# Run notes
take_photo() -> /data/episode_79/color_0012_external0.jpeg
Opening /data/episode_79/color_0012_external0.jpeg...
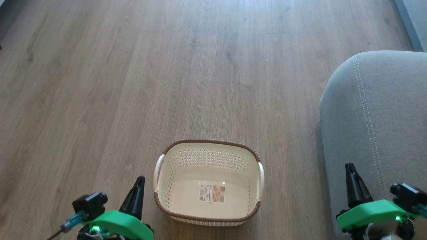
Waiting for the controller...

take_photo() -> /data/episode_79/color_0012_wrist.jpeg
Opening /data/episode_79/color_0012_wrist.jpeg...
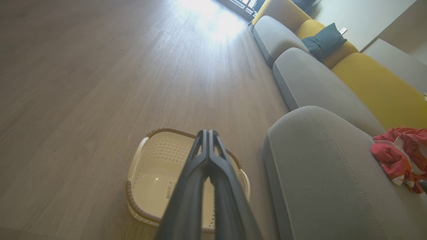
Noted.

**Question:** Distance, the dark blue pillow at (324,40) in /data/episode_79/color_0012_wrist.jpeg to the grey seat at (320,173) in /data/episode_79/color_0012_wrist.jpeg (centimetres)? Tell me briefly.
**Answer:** I get 171.3 cm.

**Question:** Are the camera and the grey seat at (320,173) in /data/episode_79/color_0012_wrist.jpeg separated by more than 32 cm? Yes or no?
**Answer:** Yes

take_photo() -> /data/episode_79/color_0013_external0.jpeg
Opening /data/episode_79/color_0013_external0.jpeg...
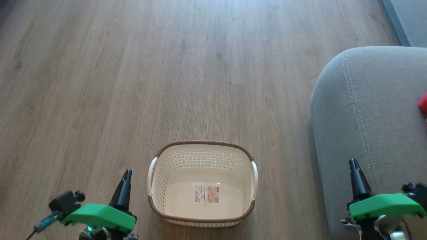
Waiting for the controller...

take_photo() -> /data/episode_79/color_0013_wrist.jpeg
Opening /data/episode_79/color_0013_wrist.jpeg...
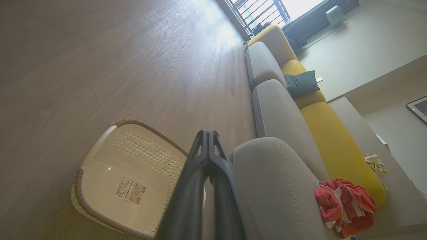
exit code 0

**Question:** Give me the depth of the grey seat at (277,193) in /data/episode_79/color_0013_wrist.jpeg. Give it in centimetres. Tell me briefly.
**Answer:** It's about 53.4 cm away.

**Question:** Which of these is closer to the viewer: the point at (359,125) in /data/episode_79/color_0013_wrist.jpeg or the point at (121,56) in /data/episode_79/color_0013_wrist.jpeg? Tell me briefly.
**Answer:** The point at (121,56) in /data/episode_79/color_0013_wrist.jpeg is nearer.

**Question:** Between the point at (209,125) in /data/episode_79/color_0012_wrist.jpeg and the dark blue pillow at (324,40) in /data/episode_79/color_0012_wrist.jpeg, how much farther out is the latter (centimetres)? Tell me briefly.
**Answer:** Approximately 86.1 cm.

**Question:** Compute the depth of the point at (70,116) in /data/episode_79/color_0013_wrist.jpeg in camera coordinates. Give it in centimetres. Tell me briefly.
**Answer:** Depth: 44.3 cm.

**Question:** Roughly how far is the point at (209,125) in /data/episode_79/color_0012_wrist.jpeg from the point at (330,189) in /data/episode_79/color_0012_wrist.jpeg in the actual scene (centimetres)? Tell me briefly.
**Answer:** I'd say 50.6 cm.

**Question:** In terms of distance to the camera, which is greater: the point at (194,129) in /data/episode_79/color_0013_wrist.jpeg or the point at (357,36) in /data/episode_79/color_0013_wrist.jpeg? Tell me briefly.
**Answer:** My answer is the point at (357,36) in /data/episode_79/color_0013_wrist.jpeg.

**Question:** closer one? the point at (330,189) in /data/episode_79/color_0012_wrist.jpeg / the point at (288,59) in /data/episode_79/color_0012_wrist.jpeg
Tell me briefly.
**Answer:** I'd say the point at (330,189) in /data/episode_79/color_0012_wrist.jpeg.

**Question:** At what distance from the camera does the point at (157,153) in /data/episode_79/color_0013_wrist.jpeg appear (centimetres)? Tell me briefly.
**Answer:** I'd say 50.5 cm.

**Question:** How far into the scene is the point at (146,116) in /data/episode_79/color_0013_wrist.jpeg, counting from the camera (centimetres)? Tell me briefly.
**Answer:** I'd estimate 64.2 cm.

